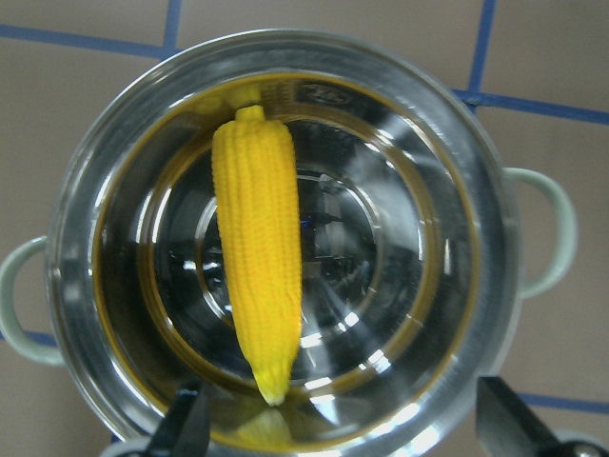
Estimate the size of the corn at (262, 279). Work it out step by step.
True span ≈ 18.6 cm
Edges: (249, 106), (272, 404)
Apparent span = √((272 - 249)² + (404 - 106)²) = 299 px
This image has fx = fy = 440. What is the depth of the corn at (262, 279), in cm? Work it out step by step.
Depth = focal length · true span / apparent span = 440 · 18.6 / 299 = 27.4 cm
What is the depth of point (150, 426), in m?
0.225
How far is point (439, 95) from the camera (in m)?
0.219
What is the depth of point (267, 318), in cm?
26.6
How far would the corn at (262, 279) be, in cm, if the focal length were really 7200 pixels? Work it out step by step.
Depth = focal length · true span / apparent span = 7200 · 18.6 / 299 = 447.9 cm
